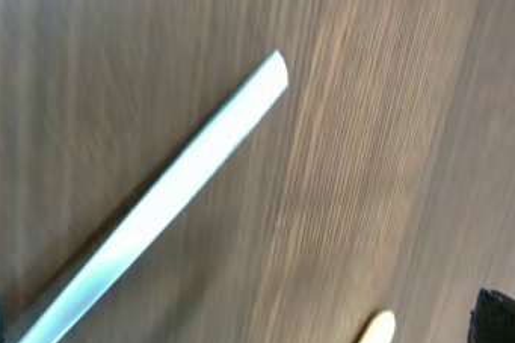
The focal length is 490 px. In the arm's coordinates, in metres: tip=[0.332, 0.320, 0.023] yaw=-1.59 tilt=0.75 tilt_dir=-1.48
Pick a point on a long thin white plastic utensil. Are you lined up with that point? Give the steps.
Long thin white plastic utensil: pixel (198, 162)
Spot straight below the gripper: (131, 234)
Offset right in the picture ≈ 0.021 m
Offset up in the picture ≈ 0.013 m
Picture right, in the arm's axes = (cos(yaw), sin(yaw)) = (cos(-1.59), sin(-1.59)) = (-0.019, -1.000)
Picture up, in the arm's axes = (-sin(yaw), cos(yaw)) = (1.000, -0.019)
Move = offset right × picture right + offset up × picture up = 0.021 × (-0.019, -1.000) + 0.013 × (1.000, -0.019) = (0.013, -0.021) m
Goal = tip + move = (0.332, 0.320) + (0.013, -0.021) = (0.345, 0.299) m
Length of the move = √(0.013² + (-0.021)²) = 0.025 m
Lined up (within 0.02 m)? 0.025 ≥ 0.02, so no
